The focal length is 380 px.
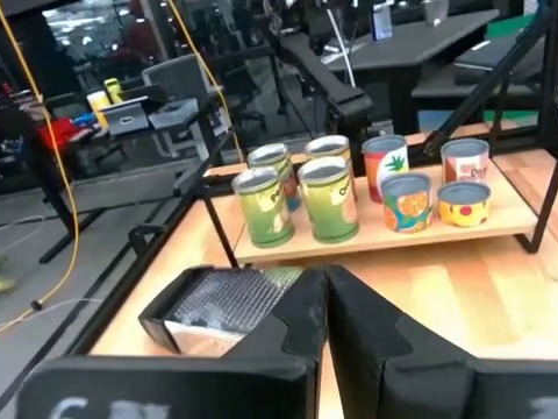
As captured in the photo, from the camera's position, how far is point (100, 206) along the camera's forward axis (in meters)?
3.717

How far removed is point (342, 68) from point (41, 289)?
2.610m

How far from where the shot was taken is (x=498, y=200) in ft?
1.652

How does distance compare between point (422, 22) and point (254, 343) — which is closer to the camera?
point (254, 343)

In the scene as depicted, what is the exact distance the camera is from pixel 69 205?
11.410 ft

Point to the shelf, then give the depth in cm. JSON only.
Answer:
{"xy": [377, 236], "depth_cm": 49.5}

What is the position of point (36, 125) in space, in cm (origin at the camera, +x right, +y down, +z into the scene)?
(-153.9, -53.6, 241.1)

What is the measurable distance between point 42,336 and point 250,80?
273.0 cm

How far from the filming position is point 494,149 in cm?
71.3

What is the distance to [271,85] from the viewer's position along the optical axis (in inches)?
145.06

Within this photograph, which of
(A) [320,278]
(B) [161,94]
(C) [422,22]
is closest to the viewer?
(A) [320,278]

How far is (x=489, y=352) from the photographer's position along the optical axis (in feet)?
1.196

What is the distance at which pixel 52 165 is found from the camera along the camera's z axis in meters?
2.963

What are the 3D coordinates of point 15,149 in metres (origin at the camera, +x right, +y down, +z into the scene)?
(-1.665, -0.379, 2.400)

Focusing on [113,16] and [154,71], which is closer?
[154,71]

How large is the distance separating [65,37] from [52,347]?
3.144 m

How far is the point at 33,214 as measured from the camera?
399.1 centimetres

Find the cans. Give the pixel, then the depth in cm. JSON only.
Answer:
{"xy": [330, 205], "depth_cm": 47.5}

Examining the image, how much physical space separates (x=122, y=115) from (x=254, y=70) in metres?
1.768
